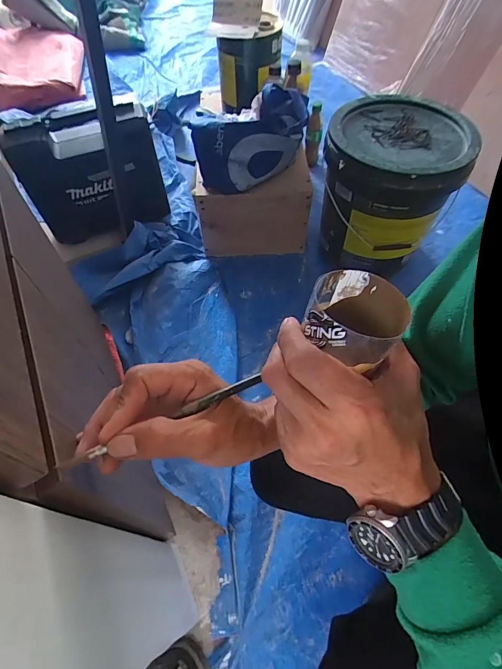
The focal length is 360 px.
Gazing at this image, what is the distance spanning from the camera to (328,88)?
1555 mm

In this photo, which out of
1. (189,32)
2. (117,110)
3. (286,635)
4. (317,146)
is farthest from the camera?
(189,32)

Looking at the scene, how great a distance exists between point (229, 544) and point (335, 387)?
54.1 centimetres

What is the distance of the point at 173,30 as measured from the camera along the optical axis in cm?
189.9

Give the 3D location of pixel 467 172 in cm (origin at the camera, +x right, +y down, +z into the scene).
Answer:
(42.2, -31.5, 70.6)

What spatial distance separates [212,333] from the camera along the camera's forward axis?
855mm

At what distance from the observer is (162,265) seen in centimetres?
91.7

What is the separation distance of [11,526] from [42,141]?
0.880 meters

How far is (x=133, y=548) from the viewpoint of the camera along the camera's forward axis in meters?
0.389

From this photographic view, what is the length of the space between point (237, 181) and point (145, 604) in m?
0.759

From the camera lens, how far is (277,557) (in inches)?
24.30

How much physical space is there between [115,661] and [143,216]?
0.987 m

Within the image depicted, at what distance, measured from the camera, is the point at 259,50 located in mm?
862

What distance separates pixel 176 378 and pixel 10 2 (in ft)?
7.166

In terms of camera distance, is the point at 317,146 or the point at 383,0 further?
the point at 383,0

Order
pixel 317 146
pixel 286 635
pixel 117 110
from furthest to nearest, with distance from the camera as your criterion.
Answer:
1. pixel 317 146
2. pixel 117 110
3. pixel 286 635

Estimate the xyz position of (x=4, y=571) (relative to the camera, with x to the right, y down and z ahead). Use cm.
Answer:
(-11.7, 11.3, 17.3)

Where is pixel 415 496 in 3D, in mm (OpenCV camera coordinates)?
(105, 103, 230)

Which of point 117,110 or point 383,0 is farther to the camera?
point 383,0

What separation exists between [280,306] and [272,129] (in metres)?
0.396

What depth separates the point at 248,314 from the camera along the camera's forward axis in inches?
35.76

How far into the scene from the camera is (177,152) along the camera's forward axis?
50.17 inches

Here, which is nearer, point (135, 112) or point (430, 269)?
point (135, 112)
